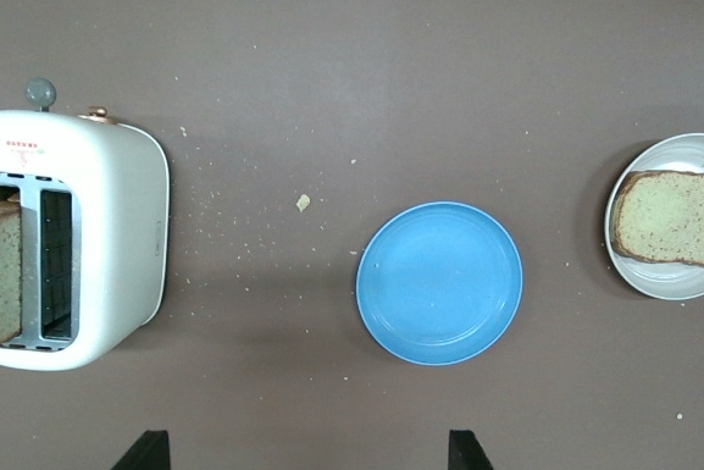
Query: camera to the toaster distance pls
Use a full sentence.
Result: Relative to the camera, the toaster sits at a depth of 15.1 inches.
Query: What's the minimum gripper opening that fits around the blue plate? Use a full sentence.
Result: To fit around the blue plate, the fingers should spread 7.8 inches.
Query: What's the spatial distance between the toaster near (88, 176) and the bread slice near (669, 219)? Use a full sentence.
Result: A string stretched from the toaster near (88, 176) to the bread slice near (669, 219) would measure 24.5 inches.
